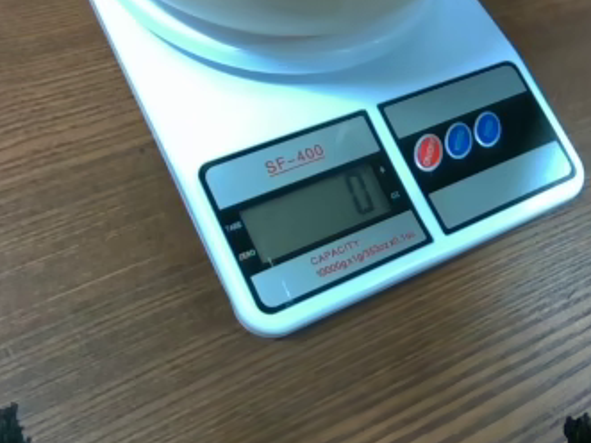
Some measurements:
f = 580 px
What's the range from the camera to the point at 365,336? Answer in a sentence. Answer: The point at 365,336 is at a depth of 0.207 m.
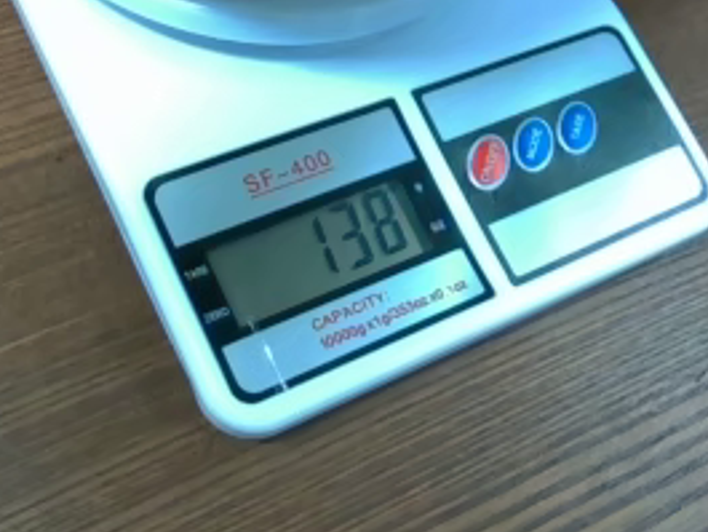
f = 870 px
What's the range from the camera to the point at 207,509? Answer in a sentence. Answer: The point at 207,509 is at a depth of 0.188 m.
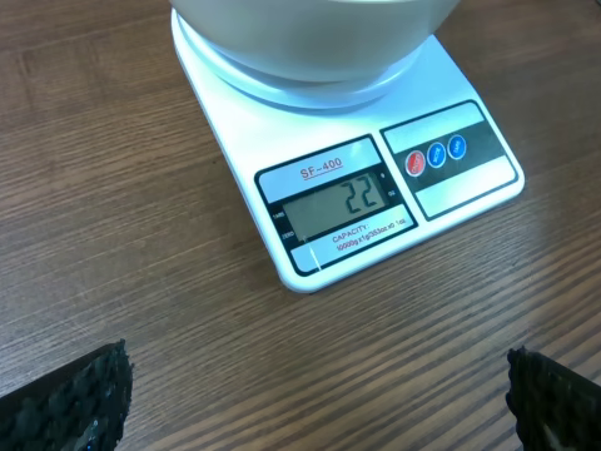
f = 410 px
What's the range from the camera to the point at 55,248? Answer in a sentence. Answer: The point at 55,248 is at a depth of 0.199 m.
